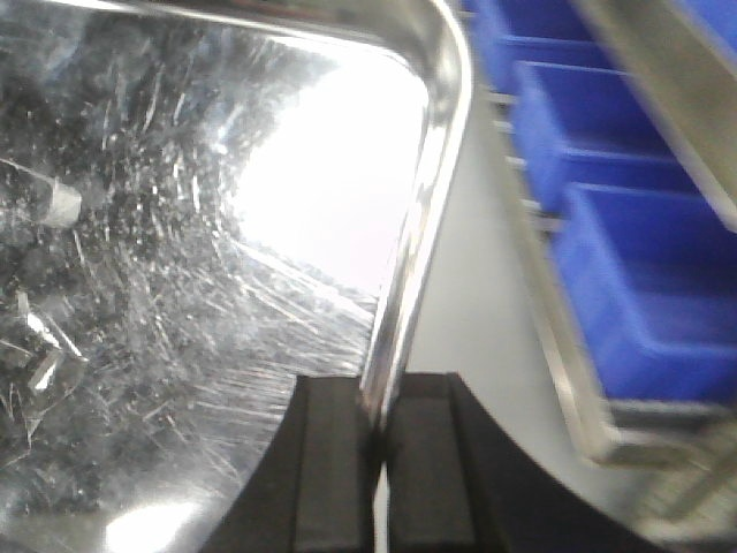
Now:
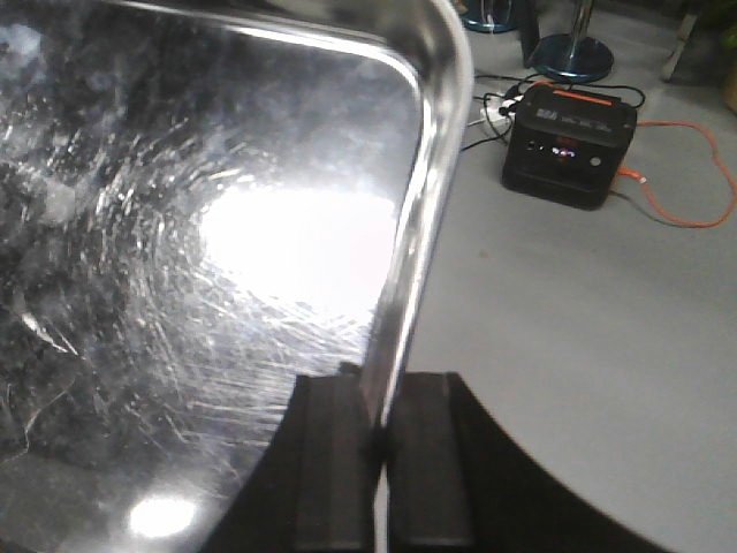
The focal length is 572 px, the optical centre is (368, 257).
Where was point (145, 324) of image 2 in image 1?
[146, 324]
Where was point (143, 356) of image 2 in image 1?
[144, 356]
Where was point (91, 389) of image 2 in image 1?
[92, 389]
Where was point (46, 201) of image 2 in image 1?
[48, 201]
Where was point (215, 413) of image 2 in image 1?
[217, 412]
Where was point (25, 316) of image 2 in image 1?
[28, 316]
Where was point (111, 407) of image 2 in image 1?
[112, 406]
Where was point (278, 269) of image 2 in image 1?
[278, 269]
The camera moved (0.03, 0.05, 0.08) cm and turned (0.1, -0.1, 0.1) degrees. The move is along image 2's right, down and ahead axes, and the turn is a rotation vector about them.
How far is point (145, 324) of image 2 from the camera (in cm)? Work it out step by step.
In image 1: (146, 324)
Lens distortion: small
Without the rotation = (146, 324) rotated by (-0.1, 0.1, -0.1) degrees = (147, 325)
Parallax in x = 147 - 145 = 2 px, too small to triangulate
Depth: about 16.0 cm
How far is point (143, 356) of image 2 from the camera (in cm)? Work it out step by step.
In image 1: (144, 356)
Lens distortion: small
Without the rotation = (144, 356) rotated by (-0.1, 0.1, -0.1) degrees = (145, 357)
Parallax in x = 145 - 143 = 2 px, too small to triangulate
Depth: about 15.9 cm
